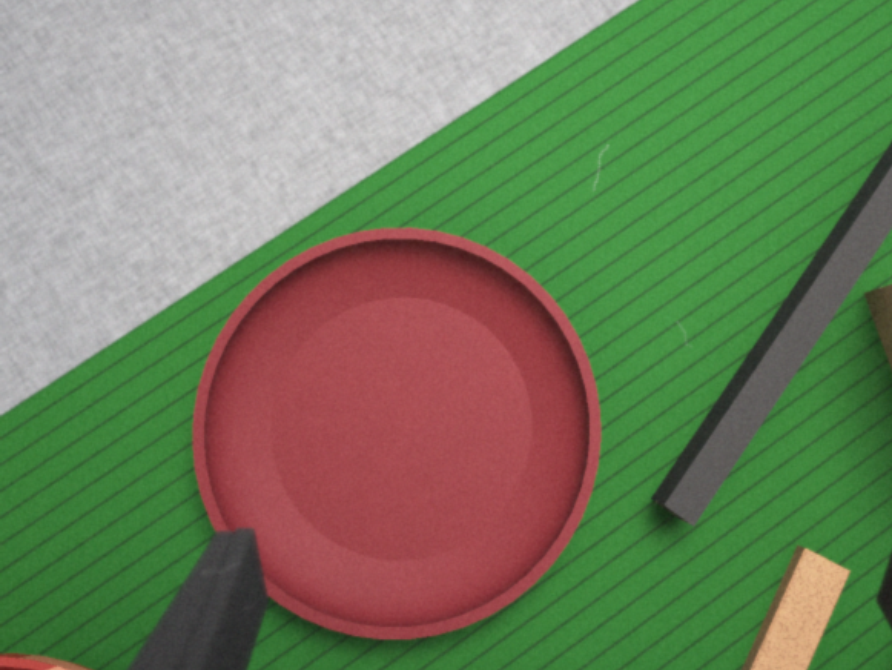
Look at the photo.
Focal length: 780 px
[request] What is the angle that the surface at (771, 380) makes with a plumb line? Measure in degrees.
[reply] 90°
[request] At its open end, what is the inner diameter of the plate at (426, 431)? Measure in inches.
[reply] 5.4 in
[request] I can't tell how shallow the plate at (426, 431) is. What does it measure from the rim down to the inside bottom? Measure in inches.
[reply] 0.6 in
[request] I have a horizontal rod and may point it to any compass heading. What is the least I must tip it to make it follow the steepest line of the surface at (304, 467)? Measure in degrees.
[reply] 0°
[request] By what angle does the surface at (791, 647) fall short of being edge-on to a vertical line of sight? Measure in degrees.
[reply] 90°
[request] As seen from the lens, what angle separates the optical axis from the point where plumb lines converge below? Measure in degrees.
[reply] 6°
